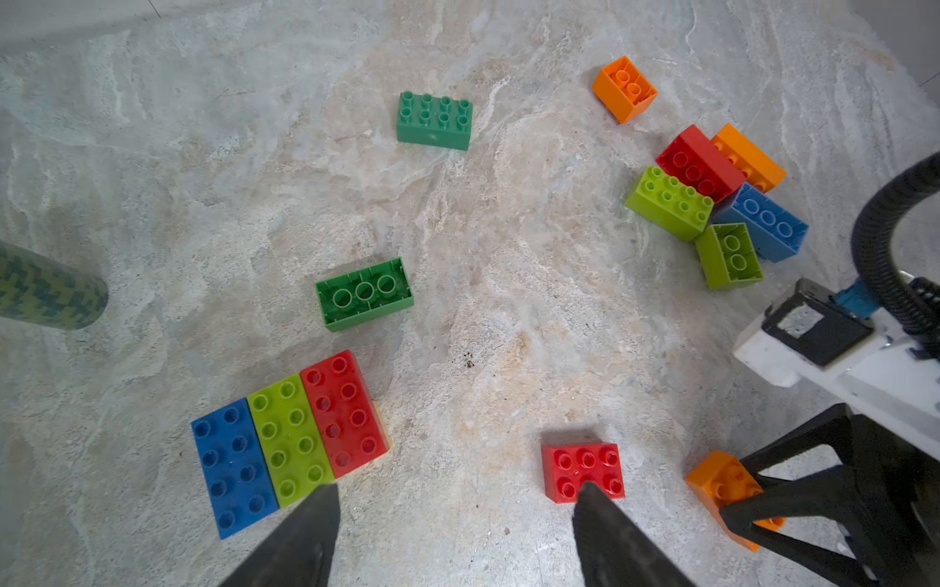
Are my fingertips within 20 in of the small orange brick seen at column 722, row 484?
Yes.
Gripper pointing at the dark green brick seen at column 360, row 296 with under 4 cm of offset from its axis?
No.
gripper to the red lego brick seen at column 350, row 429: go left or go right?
From what I can see, left.
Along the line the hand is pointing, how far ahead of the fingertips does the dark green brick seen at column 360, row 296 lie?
15.0 cm ahead.
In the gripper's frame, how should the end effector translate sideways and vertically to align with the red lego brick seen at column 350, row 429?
To center the red lego brick seen at column 350, row 429 on the tool axis, the gripper moves 6.2 cm to the left and 5.8 cm down.
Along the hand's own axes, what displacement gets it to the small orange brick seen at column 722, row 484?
You'd move 17.7 cm to the right, 11.0 cm down and 8.3 cm forward.
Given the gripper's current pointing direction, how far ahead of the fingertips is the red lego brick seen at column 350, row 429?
7.9 cm from the fingertips.
